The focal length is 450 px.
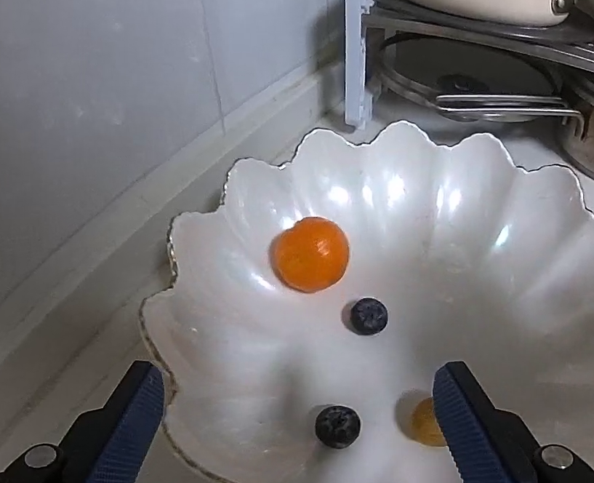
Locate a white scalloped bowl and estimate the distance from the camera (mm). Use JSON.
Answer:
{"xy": [558, 295], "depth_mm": 251}

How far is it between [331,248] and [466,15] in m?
0.227

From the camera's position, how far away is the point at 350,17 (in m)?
0.337

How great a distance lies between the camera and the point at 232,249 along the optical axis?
10.17 inches

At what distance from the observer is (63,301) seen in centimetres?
24.3

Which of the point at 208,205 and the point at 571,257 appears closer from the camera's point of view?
the point at 571,257

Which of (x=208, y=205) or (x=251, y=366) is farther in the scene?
(x=208, y=205)

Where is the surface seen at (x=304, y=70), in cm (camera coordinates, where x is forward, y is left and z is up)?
(42.9, -0.7, 17.3)

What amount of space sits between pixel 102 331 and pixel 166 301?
0.098 meters

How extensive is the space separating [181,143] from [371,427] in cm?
23.1

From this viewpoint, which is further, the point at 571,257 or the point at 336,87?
the point at 336,87

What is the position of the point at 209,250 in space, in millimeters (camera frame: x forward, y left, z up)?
(246, 49, -5)

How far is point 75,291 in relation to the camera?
0.817 ft

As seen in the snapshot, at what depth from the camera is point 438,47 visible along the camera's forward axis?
48.7 cm

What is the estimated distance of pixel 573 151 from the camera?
37.5 cm

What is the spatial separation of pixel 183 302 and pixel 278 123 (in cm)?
22.7

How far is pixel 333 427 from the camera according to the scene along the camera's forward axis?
7.83 inches

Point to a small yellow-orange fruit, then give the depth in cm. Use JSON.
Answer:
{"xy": [422, 422], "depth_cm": 20.0}

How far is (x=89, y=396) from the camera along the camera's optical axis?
0.785 feet

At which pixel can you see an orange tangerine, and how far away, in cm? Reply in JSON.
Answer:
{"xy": [311, 255], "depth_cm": 26.3}
